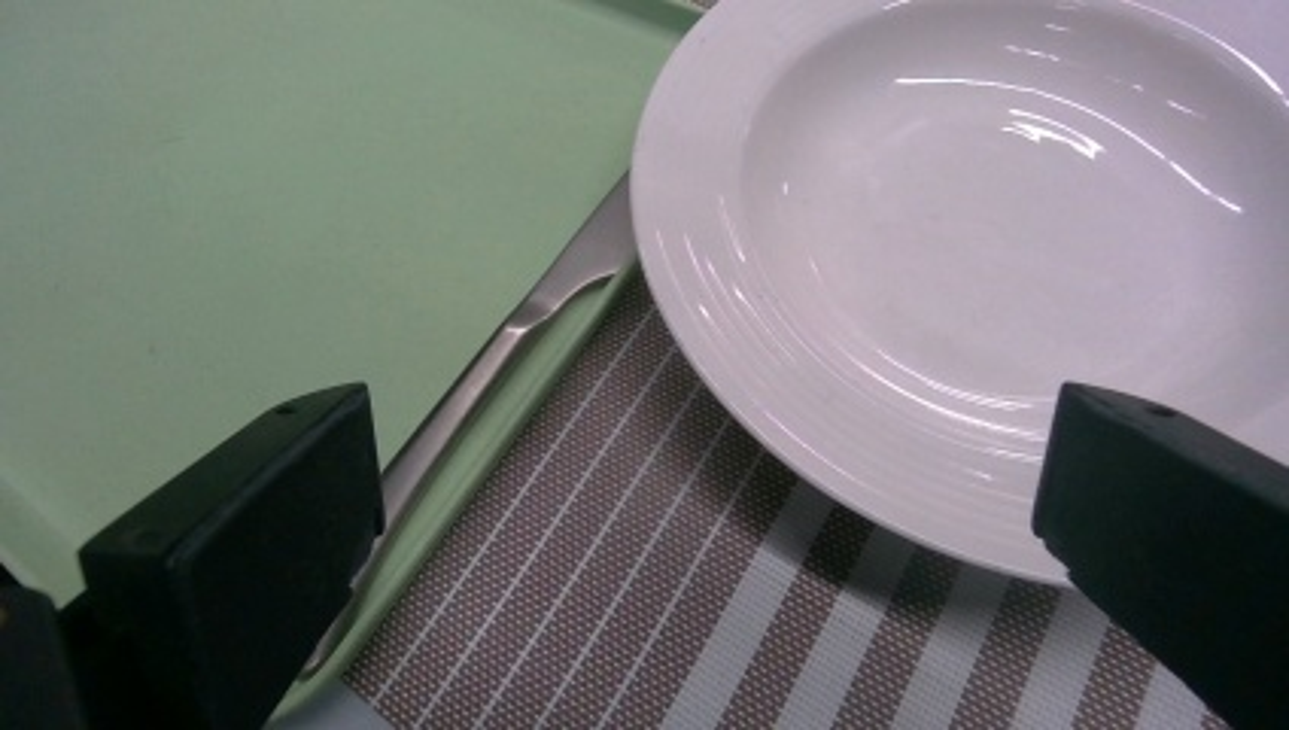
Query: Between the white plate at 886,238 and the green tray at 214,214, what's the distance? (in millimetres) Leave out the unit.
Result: 229
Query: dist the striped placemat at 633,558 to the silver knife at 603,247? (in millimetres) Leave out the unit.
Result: 96
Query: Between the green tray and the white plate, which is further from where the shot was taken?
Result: green tray
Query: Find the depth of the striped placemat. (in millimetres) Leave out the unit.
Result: 174
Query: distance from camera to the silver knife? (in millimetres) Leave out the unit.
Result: 211
